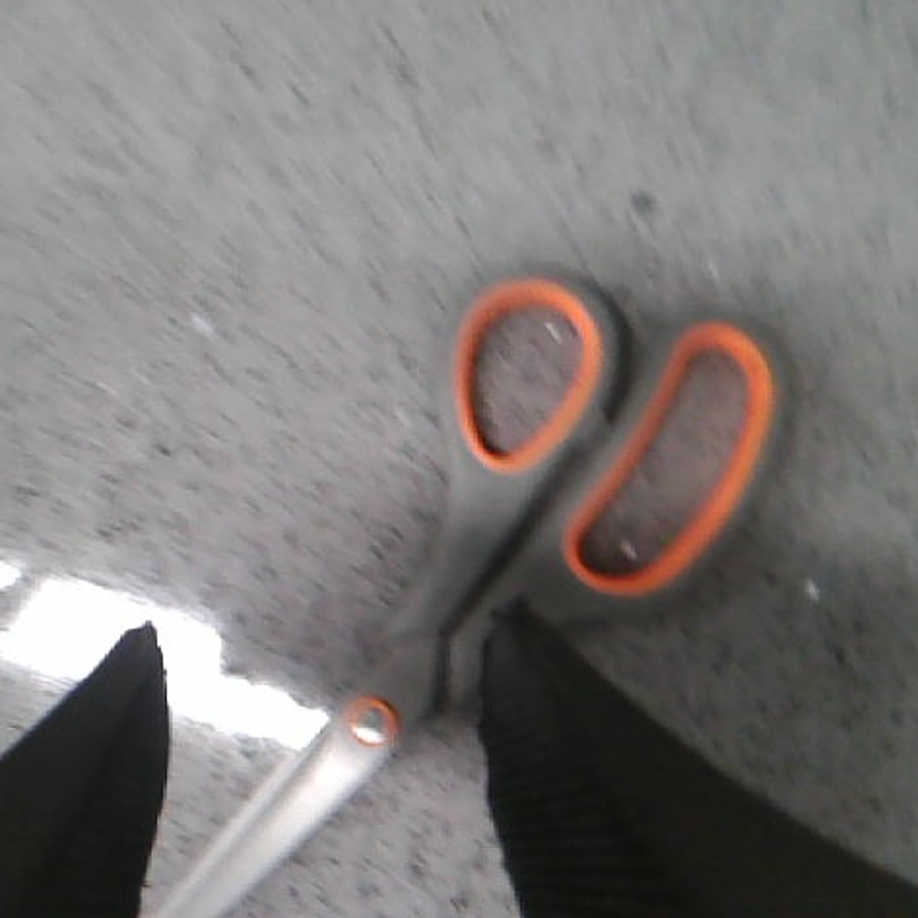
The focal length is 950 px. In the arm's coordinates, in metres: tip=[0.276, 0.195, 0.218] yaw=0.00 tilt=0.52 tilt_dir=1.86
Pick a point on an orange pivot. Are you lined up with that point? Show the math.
Orange pivot: pixel (369, 721)
Where the gripper would land: (406, 629)
Offset right in the image: about -0.008 m
Offset up in the image: about -0.019 m
Image right, in the arm's axes = (cos(yaw), sin(yaw)) = (cos(0.00), sin(0.00)) = (1.000, 0.000)
Image up, in the arm's axes = (-sin(yaw), cos(yaw)) = (0.000, 1.000)
Move = offset right * image right + offset up * image up = -0.008 * (1.000, 0.000) + (-0.019) * (0.000, 1.000) = (-0.008, -0.019) m
Target = tip + move = (0.276, 0.195) + (-0.008, -0.019) = (0.268, 0.176) m
Length of the move = sqrt((-0.008)^2 + (-0.019)^2) = 0.021 m
Lined up (within 0.02 m)? 0.021 >= 0.02, so no
